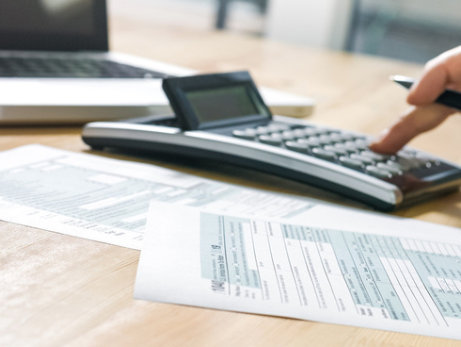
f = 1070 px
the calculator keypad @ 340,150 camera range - 0.552 meters.
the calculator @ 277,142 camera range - 0.546 meters.
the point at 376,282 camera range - 0.429 meters.
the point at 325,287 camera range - 0.418 meters.
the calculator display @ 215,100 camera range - 0.573 meters.
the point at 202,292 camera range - 0.402 meters.
